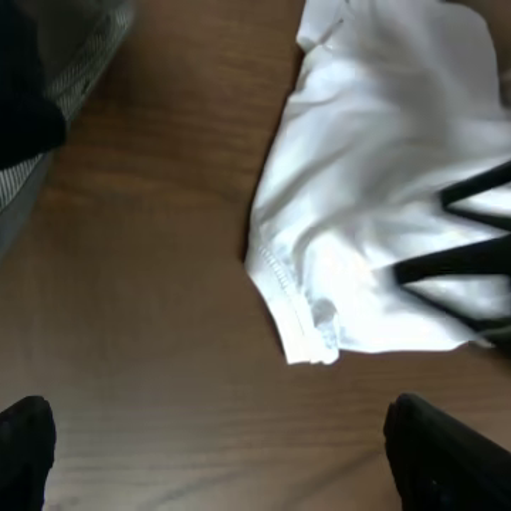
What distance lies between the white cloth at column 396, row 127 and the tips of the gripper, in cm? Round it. 32 cm.
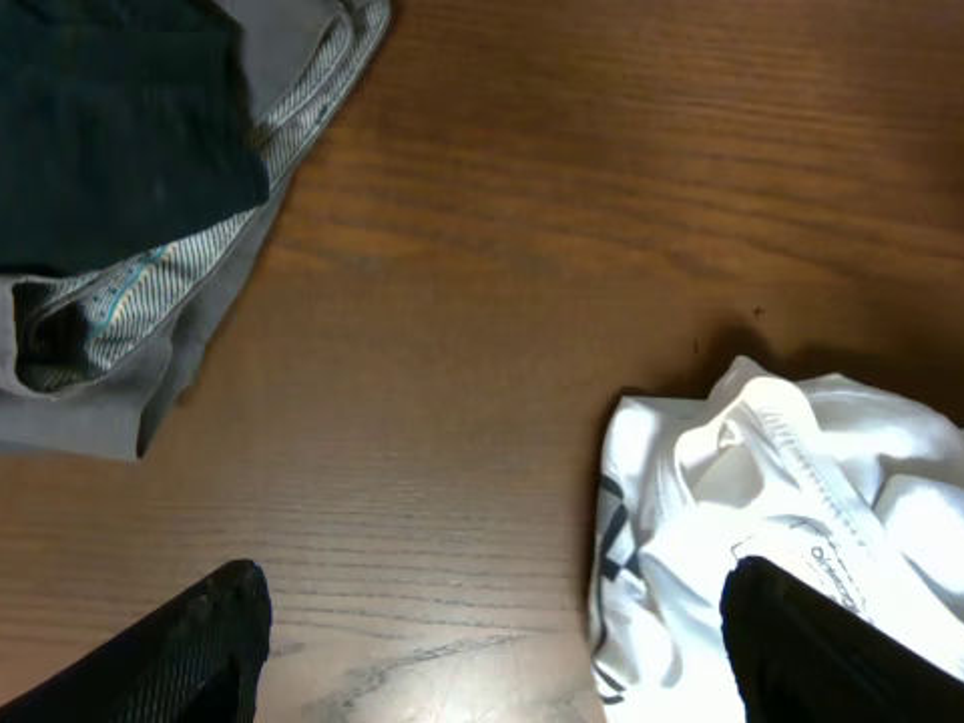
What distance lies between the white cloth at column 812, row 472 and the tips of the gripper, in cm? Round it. 22 cm.
